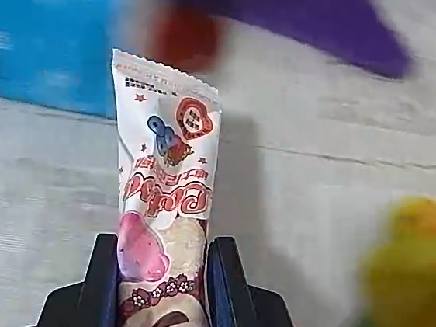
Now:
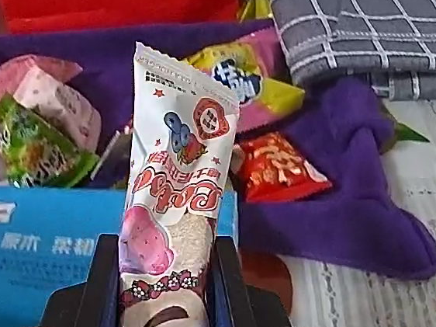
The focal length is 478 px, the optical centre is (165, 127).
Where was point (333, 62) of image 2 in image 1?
out of view
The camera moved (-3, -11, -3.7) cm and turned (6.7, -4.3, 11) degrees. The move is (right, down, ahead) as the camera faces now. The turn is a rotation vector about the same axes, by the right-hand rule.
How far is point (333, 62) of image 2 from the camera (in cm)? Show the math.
In image 1: out of view, so can't triangulate
Depth ≈ 32.7 cm
